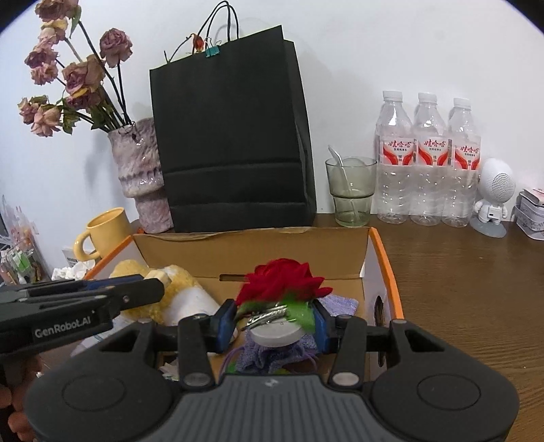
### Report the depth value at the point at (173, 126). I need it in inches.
About 14 in from the camera.

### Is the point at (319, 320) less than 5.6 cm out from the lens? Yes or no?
no

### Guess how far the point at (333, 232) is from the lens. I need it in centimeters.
About 27 cm from the camera.

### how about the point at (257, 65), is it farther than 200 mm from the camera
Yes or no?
yes

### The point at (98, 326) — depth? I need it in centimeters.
It's roughly 10 cm from the lens.

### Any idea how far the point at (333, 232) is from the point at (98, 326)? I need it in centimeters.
Estimated: 23 cm.

